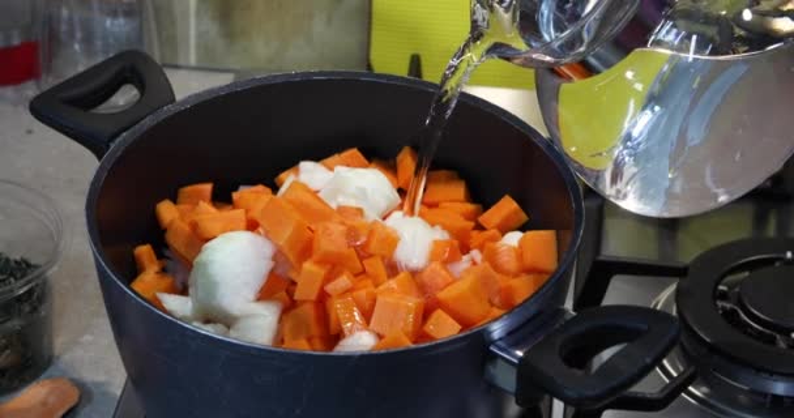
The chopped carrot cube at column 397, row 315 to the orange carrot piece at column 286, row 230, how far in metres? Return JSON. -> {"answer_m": 0.079}
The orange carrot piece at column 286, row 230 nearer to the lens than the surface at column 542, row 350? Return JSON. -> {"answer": false}
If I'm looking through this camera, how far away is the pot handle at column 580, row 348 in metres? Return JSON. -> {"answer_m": 0.635}
